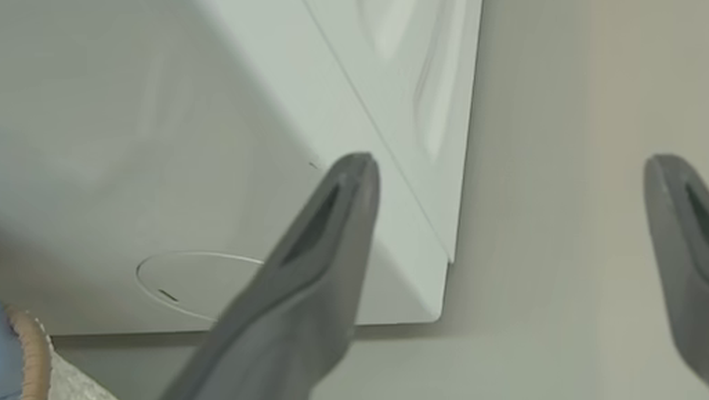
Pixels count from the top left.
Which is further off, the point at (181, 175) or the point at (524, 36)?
The point at (524, 36)
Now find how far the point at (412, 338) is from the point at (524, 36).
12.1 inches
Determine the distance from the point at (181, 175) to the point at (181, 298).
5.2 inches
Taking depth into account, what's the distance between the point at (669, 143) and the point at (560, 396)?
8.2 inches
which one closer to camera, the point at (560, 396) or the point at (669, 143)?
The point at (560, 396)
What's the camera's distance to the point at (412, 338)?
17.7 inches
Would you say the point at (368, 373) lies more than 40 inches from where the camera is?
No
